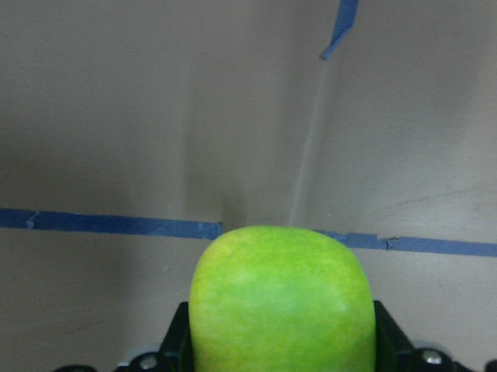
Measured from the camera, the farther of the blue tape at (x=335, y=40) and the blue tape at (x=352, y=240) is the blue tape at (x=352, y=240).
